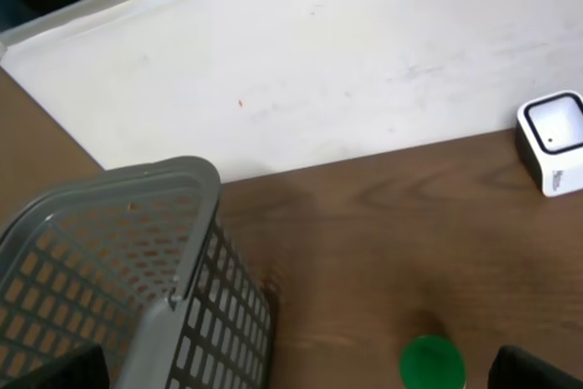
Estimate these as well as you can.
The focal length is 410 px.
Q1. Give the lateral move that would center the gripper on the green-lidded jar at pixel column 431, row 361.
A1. 14cm to the right

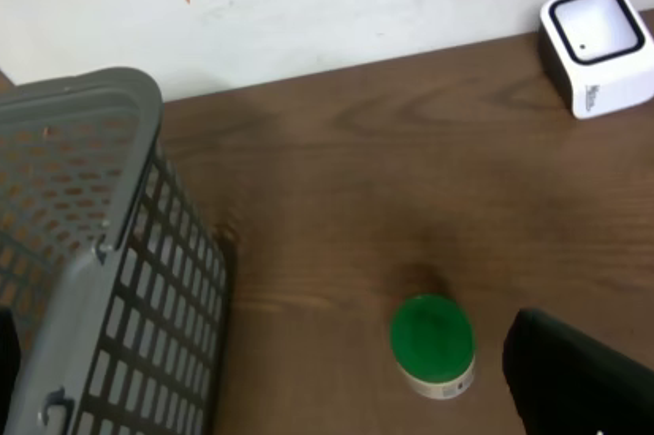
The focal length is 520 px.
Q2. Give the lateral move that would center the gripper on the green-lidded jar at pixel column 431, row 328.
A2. 14cm to the right

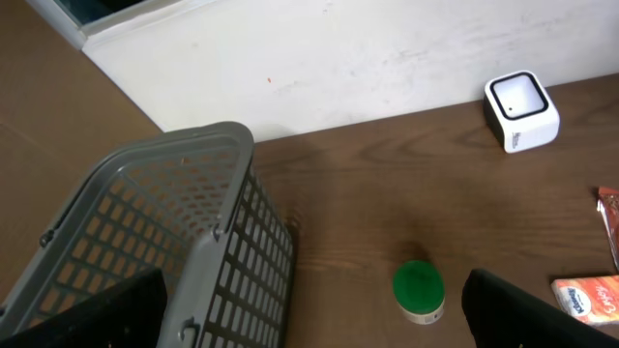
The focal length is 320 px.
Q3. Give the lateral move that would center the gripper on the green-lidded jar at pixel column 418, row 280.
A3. 14cm to the right

